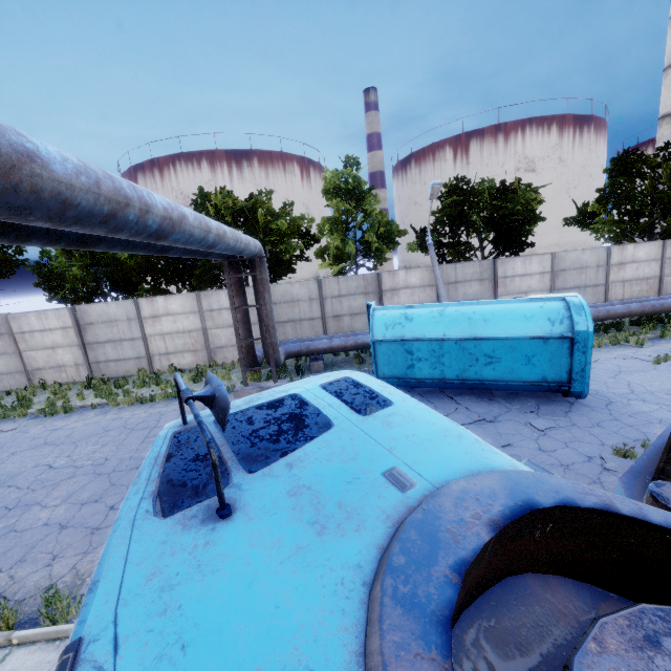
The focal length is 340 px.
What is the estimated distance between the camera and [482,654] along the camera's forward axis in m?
1.51

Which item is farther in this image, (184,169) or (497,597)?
(184,169)

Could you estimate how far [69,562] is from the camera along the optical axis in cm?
554

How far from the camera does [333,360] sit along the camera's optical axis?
15594 millimetres

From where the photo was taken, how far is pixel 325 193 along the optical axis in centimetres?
2153

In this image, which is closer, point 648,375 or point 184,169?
point 648,375

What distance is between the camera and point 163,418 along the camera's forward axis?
10992mm

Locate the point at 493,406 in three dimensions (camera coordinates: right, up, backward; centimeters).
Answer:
(439, -197, -934)

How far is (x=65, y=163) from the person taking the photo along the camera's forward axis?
90.7 inches

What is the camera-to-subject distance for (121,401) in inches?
512

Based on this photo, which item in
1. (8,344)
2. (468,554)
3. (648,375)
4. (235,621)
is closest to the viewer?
(235,621)

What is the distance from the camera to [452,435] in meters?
2.25

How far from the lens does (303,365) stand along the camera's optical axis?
15.3 m

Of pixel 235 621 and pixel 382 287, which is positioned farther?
pixel 382 287

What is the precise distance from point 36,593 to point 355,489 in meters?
6.36

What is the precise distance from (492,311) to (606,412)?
3.65m

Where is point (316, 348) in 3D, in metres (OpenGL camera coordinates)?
(-0.79, -0.54, -13.73)

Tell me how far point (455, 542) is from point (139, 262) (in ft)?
66.8

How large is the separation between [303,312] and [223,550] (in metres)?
15.0

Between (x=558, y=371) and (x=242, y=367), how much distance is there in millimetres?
9228

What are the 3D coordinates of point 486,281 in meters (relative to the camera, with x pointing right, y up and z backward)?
(7.54, 2.69, -16.69)

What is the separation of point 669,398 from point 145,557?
11.9 metres

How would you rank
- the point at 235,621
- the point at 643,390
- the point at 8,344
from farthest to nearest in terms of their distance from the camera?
the point at 8,344
the point at 643,390
the point at 235,621
